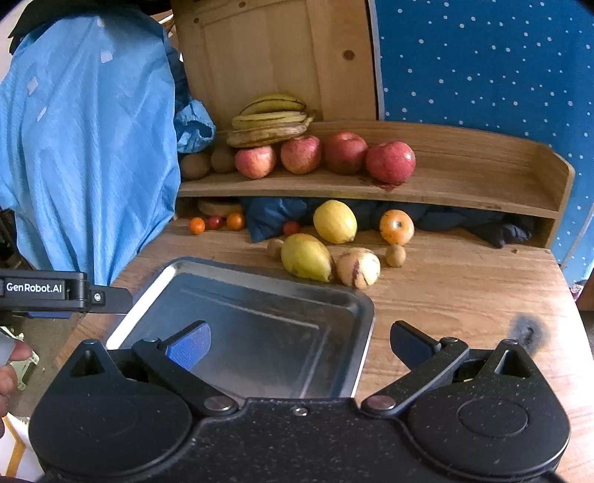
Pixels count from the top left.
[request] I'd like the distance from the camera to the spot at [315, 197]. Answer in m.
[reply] 0.396 metres
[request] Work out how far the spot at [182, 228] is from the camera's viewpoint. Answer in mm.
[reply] 484 millimetres
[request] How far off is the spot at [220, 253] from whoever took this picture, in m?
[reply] 0.409 metres
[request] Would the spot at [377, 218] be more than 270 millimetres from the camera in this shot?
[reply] yes
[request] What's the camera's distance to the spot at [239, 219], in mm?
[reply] 439 millimetres
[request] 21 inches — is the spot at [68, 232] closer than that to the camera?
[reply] yes
